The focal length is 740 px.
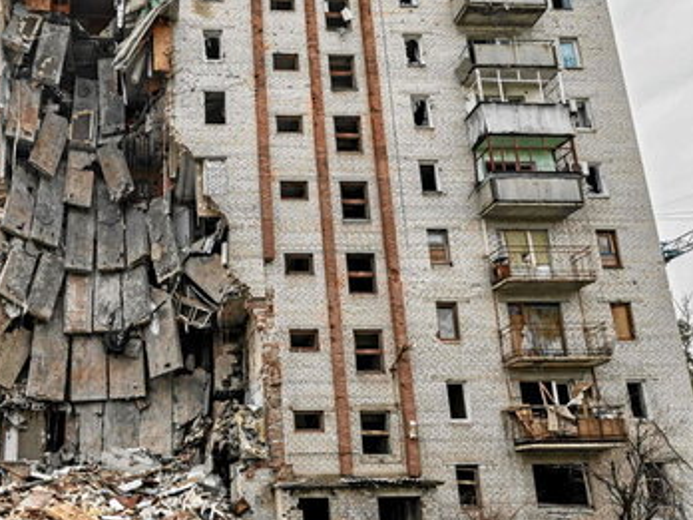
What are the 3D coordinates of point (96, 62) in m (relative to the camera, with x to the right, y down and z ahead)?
(-10.38, -8.24, 29.37)

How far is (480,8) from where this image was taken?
2883 centimetres

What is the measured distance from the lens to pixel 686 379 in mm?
27360

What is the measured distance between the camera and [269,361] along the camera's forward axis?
23444 millimetres

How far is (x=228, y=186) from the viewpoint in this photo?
989 inches

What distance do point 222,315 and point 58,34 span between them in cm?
1305

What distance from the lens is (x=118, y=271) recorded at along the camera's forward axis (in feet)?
88.3

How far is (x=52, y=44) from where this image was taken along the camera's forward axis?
27.1 meters

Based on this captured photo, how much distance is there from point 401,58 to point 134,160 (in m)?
11.1

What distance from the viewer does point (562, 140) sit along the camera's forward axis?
27926mm

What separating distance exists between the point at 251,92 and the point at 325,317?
860 cm

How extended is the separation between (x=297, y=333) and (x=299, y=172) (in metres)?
5.73

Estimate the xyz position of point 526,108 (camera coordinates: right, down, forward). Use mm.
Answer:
(6190, -5368, 27490)

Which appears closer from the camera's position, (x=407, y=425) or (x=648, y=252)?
(x=407, y=425)

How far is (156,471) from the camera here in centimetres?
2375

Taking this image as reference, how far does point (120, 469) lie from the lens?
24.1m

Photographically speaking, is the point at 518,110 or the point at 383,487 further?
the point at 518,110

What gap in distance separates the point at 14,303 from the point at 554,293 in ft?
61.7

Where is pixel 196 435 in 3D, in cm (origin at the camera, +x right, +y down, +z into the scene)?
(-519, 603, 2498)

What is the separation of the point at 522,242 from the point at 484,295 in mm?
2547
